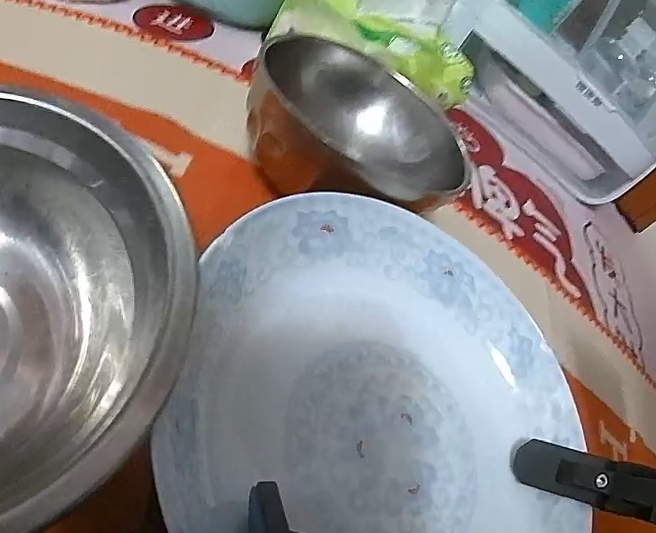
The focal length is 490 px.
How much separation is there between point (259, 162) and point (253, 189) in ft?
0.04

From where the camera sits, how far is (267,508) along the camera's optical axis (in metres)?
0.10

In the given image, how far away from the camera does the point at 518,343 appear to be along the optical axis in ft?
0.64

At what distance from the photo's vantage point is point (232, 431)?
12.6 cm

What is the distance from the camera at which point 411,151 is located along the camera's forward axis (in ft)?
0.81

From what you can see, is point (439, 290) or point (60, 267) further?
point (439, 290)

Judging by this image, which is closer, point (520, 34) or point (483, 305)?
point (483, 305)

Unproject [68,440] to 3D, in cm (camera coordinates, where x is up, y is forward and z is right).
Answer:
(-4.3, 10.4, -6.5)

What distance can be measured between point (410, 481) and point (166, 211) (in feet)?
0.38

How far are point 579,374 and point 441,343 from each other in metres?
0.17

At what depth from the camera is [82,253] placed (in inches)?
5.49

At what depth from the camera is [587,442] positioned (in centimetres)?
26.9

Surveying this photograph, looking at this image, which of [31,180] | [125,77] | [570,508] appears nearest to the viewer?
[31,180]

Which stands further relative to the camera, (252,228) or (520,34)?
(520,34)

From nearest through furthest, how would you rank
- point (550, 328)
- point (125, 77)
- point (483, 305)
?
point (483, 305) < point (125, 77) < point (550, 328)

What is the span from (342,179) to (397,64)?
0.14 metres

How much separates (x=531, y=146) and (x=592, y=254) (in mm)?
124

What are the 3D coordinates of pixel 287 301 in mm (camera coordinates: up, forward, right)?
(-12, 161, -14)

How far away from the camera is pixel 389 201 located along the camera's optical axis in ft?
0.65

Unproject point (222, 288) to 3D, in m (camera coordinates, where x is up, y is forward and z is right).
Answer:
(-0.006, 0.139, -0.031)

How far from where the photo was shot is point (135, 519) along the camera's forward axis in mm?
122

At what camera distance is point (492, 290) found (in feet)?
0.65

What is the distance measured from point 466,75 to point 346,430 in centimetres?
31.6
